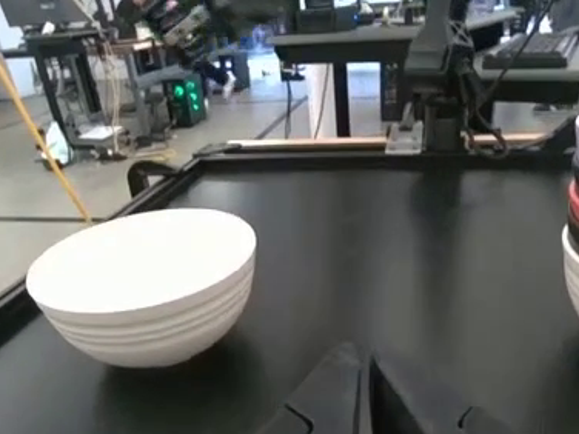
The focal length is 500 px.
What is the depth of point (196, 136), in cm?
460.1
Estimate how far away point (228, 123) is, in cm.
490.5
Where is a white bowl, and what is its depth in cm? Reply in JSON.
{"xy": [147, 285], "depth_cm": 40.0}
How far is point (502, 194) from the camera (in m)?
0.587
